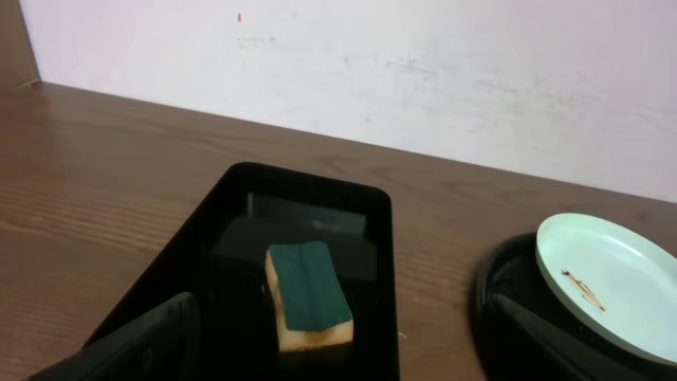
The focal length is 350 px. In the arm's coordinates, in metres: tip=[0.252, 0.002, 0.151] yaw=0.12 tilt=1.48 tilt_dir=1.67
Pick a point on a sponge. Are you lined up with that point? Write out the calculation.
Sponge: at (313, 315)
Where the gripper would land if lowered vertically: below the image
Gap right in the image ≈ 0.006 m
Gap up in the image ≈ 0.107 m
Image right, in the arm's axes = (cos(yaw), sin(yaw)) = (cos(0.12), sin(0.12)) = (0.993, 0.120)
Image up, in the arm's axes = (-sin(yaw), cos(yaw)) = (-0.120, 0.993)
Move = gap right × image right + gap up × image up = 0.006 × (0.993, 0.120) + 0.107 × (-0.120, 0.993) = (-0.007, 0.107) m
New position = tip + move = (0.252, 0.002) + (-0.007, 0.107) = (0.245, 0.109) m
Length of the move = √((-0.007)² + 0.107²) = 0.107 m
Lined up (within 0.02 m)? 0.107 ≥ 0.02, so no
